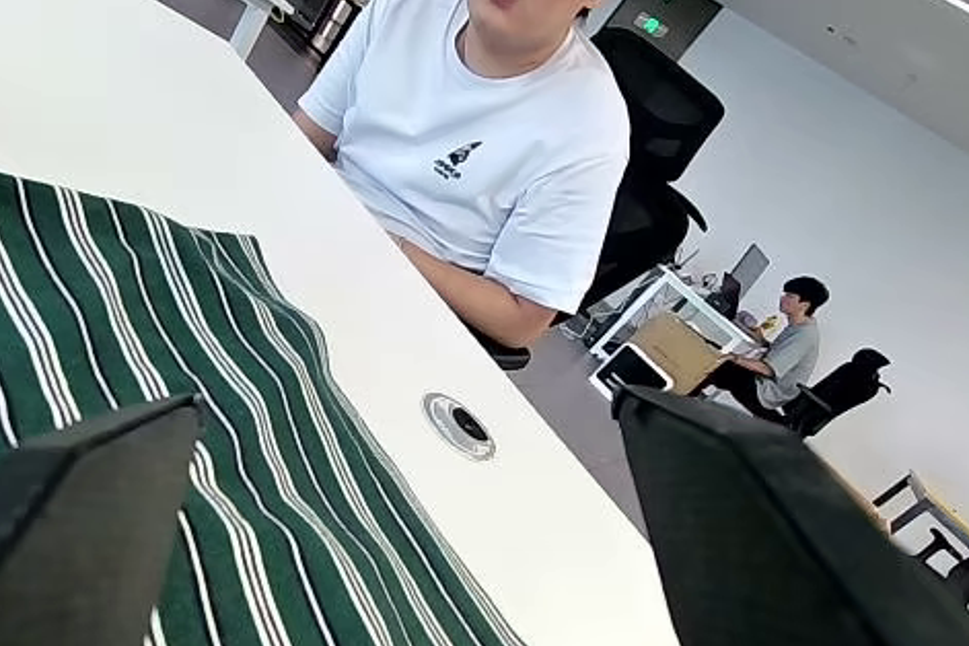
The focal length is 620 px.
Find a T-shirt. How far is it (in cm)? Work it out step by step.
Pixel: (492, 173)
Endpoints: (335, 53), (612, 199)
Size in the image = sqrt((612 - 335)^2 + (199 - 53)^2) = 313 px
Physical size: about 45.3 cm
Distance = focal length * physical size / size in the image = 620 * 45.3 / 313 = 89.7 cm
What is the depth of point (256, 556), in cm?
21.3
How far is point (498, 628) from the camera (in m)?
0.27
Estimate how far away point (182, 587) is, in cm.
18.7
